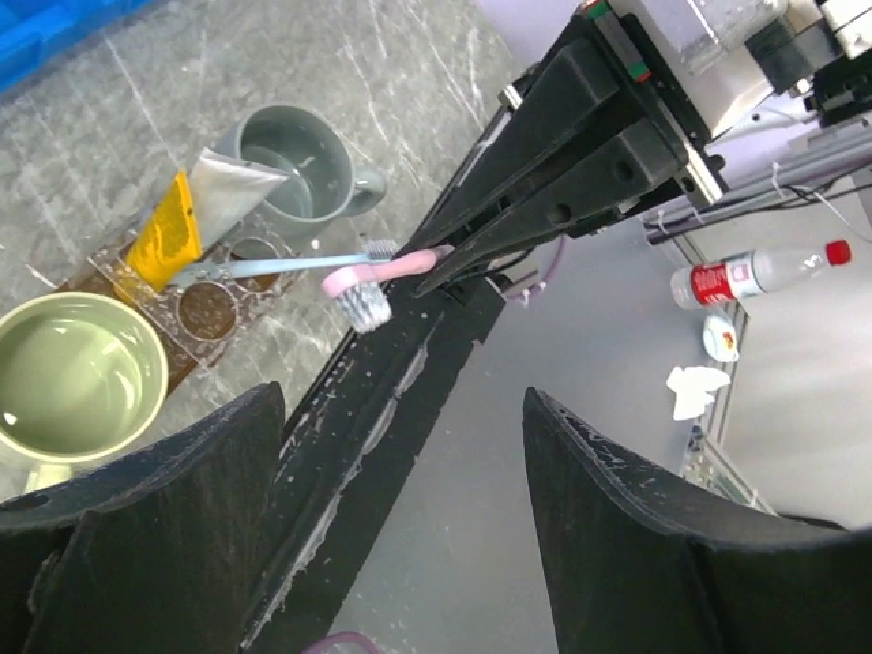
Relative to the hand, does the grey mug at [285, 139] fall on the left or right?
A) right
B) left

B

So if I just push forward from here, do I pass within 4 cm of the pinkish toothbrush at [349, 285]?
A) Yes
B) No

A

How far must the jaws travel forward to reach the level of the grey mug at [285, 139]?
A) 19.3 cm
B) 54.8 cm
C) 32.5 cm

C

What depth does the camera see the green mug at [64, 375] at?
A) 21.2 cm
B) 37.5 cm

B

